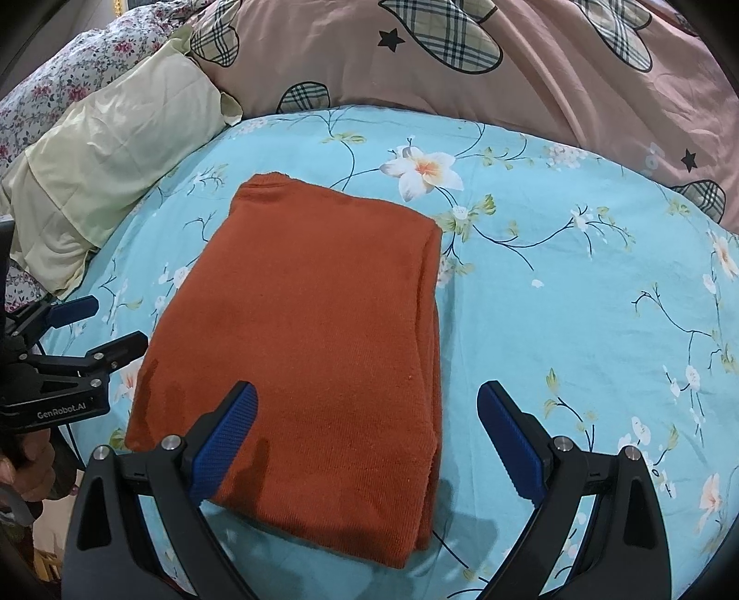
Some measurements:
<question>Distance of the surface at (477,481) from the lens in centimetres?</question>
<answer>13.9 cm</answer>
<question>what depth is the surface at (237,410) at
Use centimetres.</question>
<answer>9.5 cm</answer>
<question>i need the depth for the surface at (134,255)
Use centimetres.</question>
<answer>32.0 cm</answer>
